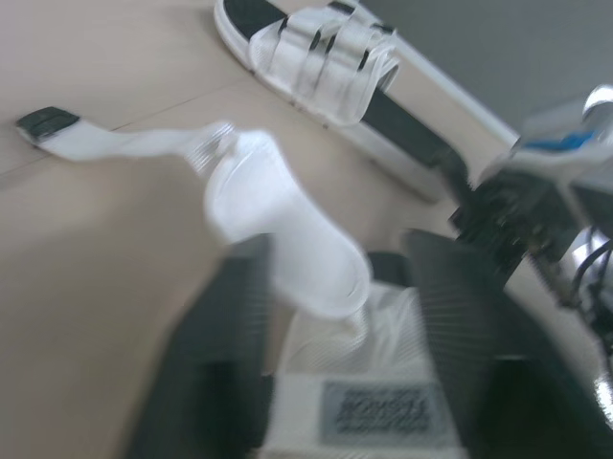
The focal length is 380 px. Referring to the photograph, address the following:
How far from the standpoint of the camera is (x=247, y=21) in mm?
291

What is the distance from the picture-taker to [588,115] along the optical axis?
0.787 feet

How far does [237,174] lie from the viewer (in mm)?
122

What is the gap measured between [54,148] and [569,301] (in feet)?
0.929

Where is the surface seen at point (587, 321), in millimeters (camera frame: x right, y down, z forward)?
(167, 57, 224)

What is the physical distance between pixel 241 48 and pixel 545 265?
0.257 m

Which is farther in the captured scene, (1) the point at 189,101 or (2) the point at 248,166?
(1) the point at 189,101

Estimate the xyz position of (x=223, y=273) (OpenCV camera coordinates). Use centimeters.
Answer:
(-1.7, 0.9, 7.6)

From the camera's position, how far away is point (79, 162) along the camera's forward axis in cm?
17.6

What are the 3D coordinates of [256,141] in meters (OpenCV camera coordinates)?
(-0.019, -0.030, 0.131)

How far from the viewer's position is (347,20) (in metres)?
0.288

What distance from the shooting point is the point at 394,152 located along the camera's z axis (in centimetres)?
29.7

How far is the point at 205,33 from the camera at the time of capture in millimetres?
305

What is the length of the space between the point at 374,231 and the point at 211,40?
0.202m

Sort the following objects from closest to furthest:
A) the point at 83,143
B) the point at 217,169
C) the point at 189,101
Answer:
the point at 217,169 < the point at 83,143 < the point at 189,101

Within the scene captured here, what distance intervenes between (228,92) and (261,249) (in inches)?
8.70

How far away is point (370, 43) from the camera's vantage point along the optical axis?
0.272m

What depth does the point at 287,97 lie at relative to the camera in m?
0.302

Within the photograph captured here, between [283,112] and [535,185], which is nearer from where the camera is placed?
[535,185]

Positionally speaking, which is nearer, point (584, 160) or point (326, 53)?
point (584, 160)

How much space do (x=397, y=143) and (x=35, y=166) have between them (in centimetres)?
23.6

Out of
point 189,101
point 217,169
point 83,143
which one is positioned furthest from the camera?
point 189,101

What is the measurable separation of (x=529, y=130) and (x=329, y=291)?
23.0cm
